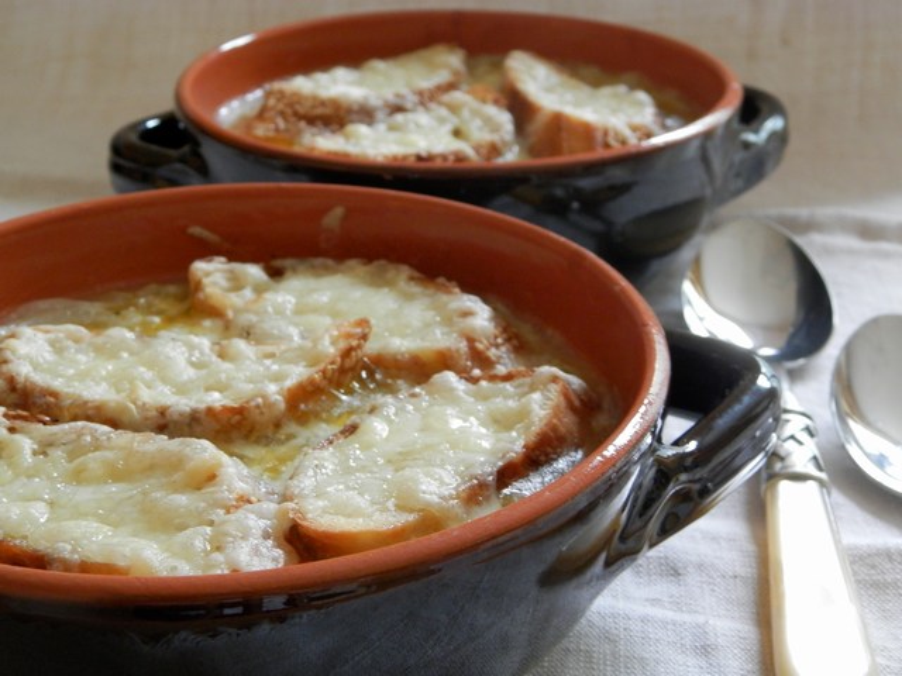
> Distance from the spoon bowl at column 758, row 293 to the french onion soup at column 455, row 107 in cm?
10.2 centimeters.
> Could you tell me how far apart the stoneware dish at column 527, row 190 and the point at column 66, row 40 really are in cm?
28.8 centimeters.
> Please compute the straight-line distance between the point at column 217, row 234 and the point at column 888, row 41. Measure in cm.
32.3 centimeters.
> What distance separates the spoon bowl at column 758, row 293 from the camera in cm?
54.1 centimeters.
